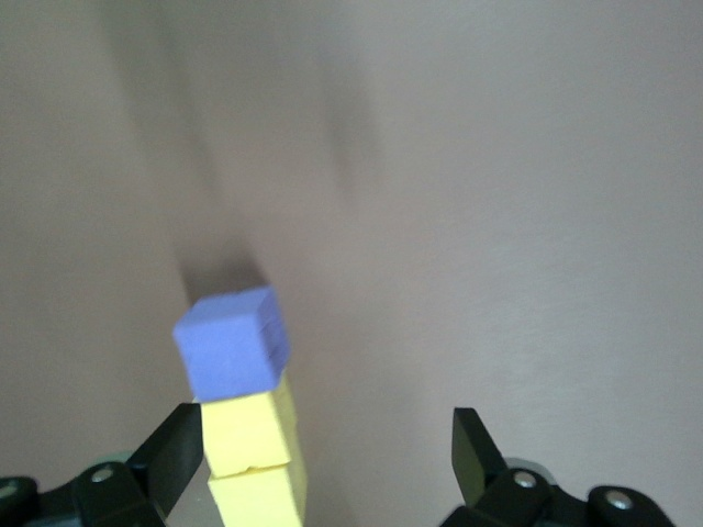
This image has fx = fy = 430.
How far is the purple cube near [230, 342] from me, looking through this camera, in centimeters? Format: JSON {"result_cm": 29.0}
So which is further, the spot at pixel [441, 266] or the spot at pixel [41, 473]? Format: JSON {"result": "spot at pixel [41, 473]"}
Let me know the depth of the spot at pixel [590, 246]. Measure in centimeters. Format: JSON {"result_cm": 30.2}
